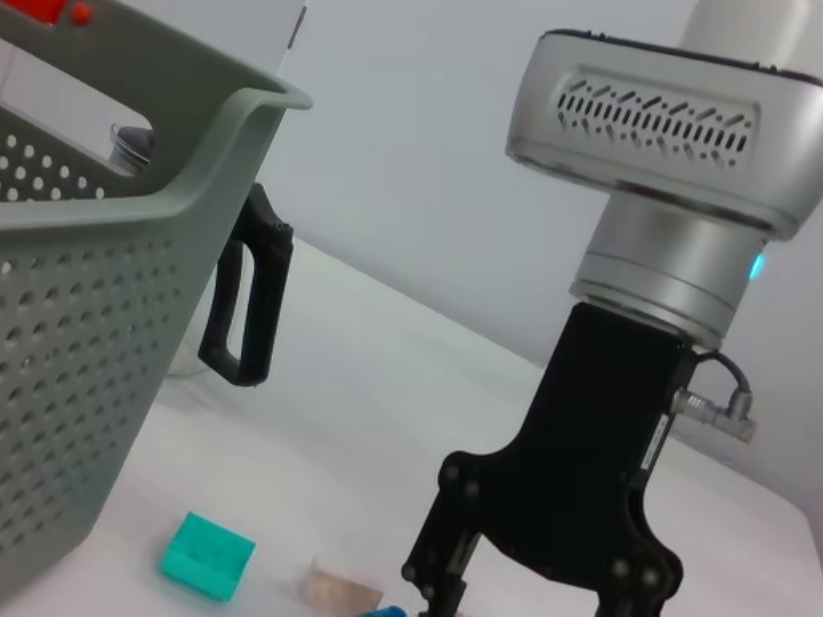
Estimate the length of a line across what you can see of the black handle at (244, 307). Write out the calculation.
Physical size ≈ 10.0 cm
Opposite edges: (229, 381), (268, 201)
Apparent size = √((268 - 229)² + (381 - 201)²) = 184 px
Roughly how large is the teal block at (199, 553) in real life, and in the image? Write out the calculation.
Physical size ≈ 3.1 cm
Opposite edges: (171, 540), (241, 574)
Apparent size = √((241 - 171)² + (574 - 540)²) = 78 px
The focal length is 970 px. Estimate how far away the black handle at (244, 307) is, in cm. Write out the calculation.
Distance from the camera = focal length × physical size / apparent size = 970 × 10.0 / 184 = 52.7 cm
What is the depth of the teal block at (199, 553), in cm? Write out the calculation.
Distance from the camera = focal length × physical size / apparent size = 970 × 3.1 / 78 = 38.6 cm
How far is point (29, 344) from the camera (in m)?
0.259
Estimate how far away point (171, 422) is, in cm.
50.4
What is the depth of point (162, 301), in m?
0.319
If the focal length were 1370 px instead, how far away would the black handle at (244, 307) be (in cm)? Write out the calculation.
Distance from the camera = focal length × physical size / apparent size = 1370 × 10.0 / 184 = 74.5 cm
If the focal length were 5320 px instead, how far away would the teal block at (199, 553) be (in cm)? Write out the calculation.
Distance from the camera = focal length × physical size / apparent size = 5320 × 3.1 / 78 = 211.4 cm
